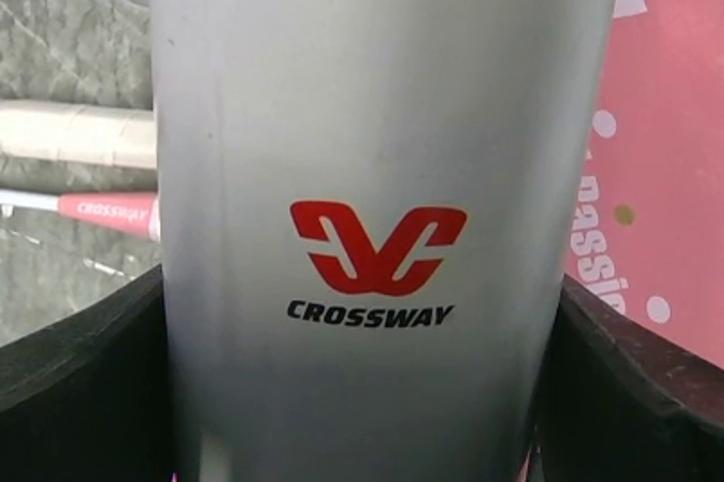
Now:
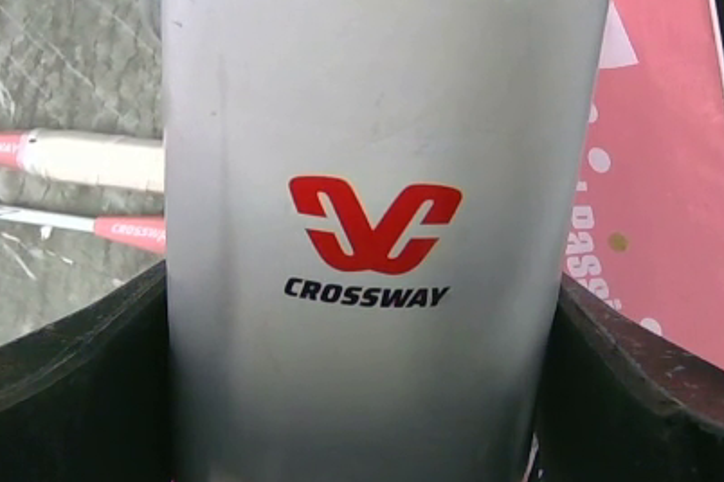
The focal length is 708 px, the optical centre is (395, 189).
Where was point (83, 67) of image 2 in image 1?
[34, 24]
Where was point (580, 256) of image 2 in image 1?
[584, 232]
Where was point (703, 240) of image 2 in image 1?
[714, 208]
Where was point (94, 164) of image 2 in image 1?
[53, 138]
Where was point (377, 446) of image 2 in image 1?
moved
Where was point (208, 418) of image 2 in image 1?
on the gripper
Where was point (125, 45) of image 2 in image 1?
out of view
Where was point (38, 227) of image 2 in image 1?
out of view
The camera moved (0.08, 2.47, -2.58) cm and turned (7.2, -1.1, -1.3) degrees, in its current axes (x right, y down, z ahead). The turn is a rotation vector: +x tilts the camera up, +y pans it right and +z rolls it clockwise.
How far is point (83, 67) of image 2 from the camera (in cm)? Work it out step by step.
Same point in image 1: (34, 24)
Lens distortion: small
With the camera's turn undone = (34, 24) rotated by (-7.2, 1.1, 1.3) degrees = (61, 109)
Parallax in y = 109 - 67 = 42 px
Pixels from centre = 109 - 189 = -80 px
Depth = (focal length * move down - pixels from centre * move ahead) / parallax = (708 * 2.47 - (-80) * (-2.58)) / 42 = (1748.76 - 206.4) / 42 = 1542.36 / 42 = 36.7 cm
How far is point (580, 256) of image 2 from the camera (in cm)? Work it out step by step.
Same point in image 1: (584, 232)
Lens distortion: small
With the camera's turn undone = (584, 232) rotated by (-7.2, 1.1, 1.3) degrees = (600, 328)
Parallax in y = 328 - 256 = 72 px
Pixels from centre = 328 - 189 = 139 px
Depth = (focal length * move down - pixels from centre * move ahead) / parallax = (708 * 2.47 - 139 * (-2.58)) / 72 = (1748.76 - (-358.62)) / 72 = 2107.38 / 72 = 29.3 cm
